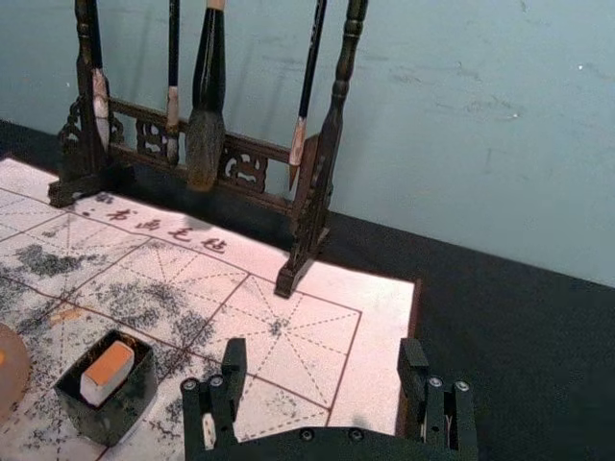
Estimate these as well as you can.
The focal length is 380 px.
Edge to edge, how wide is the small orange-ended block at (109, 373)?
About 1.7 cm, judging by the image.
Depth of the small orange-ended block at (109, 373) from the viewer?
Its depth is about 16.6 cm.
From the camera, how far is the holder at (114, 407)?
Roughly 17.6 cm.
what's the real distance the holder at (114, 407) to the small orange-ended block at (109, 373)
Straight line: 2.3 cm.
